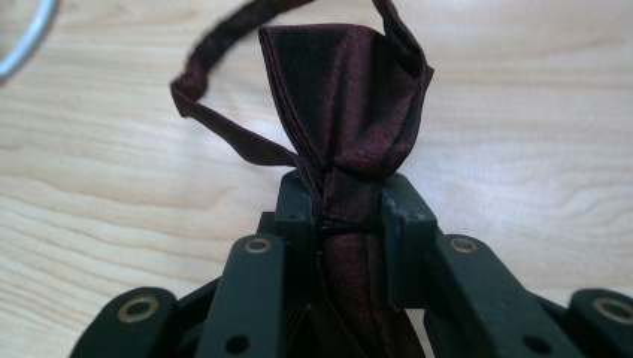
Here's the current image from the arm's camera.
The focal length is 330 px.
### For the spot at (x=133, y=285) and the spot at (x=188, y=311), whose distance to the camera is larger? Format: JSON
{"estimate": "spot at (x=133, y=285)"}

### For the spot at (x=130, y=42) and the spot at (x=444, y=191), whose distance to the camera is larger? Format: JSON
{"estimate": "spot at (x=130, y=42)"}

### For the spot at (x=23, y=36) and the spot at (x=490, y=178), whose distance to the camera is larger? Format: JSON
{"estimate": "spot at (x=23, y=36)"}

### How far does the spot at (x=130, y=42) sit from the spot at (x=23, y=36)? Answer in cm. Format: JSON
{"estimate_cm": 7.6}

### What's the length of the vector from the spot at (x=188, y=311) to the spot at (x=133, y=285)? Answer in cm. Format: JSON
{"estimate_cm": 11.3}

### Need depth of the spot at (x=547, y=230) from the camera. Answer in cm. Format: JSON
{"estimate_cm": 13.0}

